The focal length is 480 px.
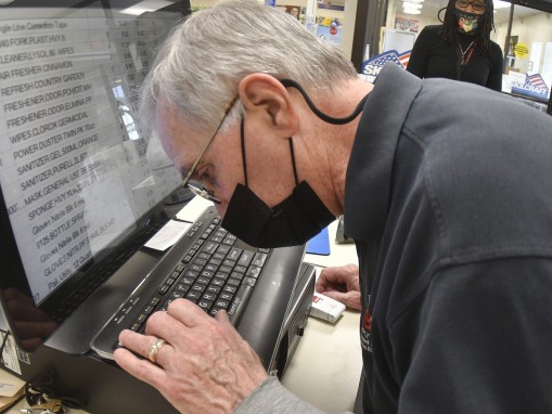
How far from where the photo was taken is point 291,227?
0.72 m

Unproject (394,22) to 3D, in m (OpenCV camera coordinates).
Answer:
(1.30, -2.04, 5.37)

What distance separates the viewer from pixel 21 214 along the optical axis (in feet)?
1.72

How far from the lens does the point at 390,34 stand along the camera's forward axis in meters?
3.92

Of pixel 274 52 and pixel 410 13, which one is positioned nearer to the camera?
pixel 274 52

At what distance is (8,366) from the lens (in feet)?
2.18

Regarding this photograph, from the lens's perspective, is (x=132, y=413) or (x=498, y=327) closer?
(x=498, y=327)

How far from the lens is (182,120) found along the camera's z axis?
648mm

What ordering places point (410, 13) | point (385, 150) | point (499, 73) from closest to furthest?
point (385, 150) → point (499, 73) → point (410, 13)

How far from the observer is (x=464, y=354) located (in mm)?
414

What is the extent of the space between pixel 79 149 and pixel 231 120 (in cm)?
21

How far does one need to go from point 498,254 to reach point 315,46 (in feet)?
1.24

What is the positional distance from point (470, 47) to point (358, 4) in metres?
1.12

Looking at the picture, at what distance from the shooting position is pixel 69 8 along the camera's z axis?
25.1 inches

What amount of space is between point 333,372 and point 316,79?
1.45 ft

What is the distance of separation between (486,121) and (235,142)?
1.01 ft

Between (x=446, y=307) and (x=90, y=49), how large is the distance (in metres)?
0.58

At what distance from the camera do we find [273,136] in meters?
0.64

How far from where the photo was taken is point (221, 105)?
622 millimetres

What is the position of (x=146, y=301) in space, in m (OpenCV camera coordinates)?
(-0.19, 0.14, 0.68)

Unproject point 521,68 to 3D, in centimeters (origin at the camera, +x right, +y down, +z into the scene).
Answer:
(226, -128, 452)

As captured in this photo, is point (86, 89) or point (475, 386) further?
point (86, 89)

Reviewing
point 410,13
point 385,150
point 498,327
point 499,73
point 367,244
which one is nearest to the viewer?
point 498,327
